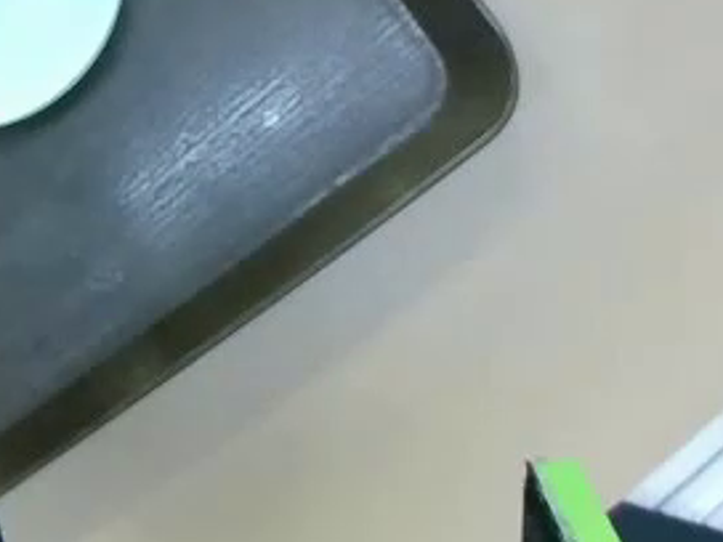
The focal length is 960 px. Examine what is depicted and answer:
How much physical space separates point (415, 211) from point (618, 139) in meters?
0.09

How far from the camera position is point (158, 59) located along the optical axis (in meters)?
0.36

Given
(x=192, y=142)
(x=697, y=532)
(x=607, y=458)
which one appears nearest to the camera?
(x=192, y=142)

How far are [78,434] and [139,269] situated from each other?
68 mm

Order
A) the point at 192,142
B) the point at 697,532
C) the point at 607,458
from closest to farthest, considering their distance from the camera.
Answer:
the point at 192,142, the point at 607,458, the point at 697,532

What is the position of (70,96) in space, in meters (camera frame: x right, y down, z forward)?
(-0.112, -0.067, 0.357)

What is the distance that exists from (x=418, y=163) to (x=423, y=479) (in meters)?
0.13

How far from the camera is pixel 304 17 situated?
366 millimetres

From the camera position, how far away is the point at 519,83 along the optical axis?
0.35m

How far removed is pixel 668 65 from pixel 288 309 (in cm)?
18.9

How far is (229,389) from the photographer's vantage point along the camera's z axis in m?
0.38

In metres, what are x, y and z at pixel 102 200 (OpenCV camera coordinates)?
(-0.099, -0.026, 0.362)

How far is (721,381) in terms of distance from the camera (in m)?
0.41

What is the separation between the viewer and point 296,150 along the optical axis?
0.37 metres

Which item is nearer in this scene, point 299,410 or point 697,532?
point 299,410

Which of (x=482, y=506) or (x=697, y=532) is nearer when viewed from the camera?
(x=482, y=506)

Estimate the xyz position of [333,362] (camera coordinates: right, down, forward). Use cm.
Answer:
(-1.1, 3.7, 38.4)

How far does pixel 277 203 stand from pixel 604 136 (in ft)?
0.45

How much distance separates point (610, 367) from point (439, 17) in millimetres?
161

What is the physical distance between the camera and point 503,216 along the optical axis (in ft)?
1.27

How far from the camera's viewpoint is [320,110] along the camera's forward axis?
37.0 cm

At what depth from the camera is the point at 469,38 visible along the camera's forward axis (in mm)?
363
